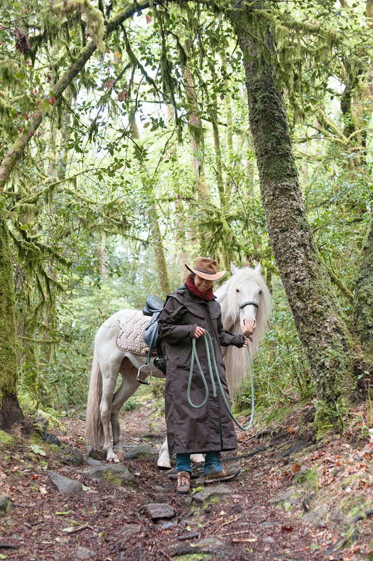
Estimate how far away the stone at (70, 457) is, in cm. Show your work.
Edges: (57, 456), (83, 461)
Physical size ≈ 30.6 cm
Apparent size = √((83 - 57)² + (461 - 456)²) = 26 px
Focal length ≈ 450 px
Distance from the camera = focal length · physical size / apparent size = 450 · 30.6 / 26 = 529.6 cm
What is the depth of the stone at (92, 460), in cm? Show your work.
Edges: (84, 456), (100, 465)
Physical size ≈ 23.2 cm
Apparent size = √((100 - 84)² + (465 - 456)²) = 18 px
Distance from the camera = focal length · physical size / apparent size = 450 · 23.2 / 18 = 580.0 cm
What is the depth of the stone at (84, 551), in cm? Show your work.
Edges: (75, 553), (94, 553)
Physical size ≈ 11.9 cm
Apparent size = 94 - 75 = 19 px
Distance from the camera = focal length · physical size / apparent size = 450 · 11.9 / 19 = 281.8 cm
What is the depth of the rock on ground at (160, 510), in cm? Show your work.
Edges: (141, 511), (174, 510)
Physical size ≈ 27.9 cm
Apparent size = √((174 - 141)² + (511 - 510)²) = 33 px
Distance from the camera = focal length · physical size / apparent size = 450 · 27.9 / 33 = 380.5 cm
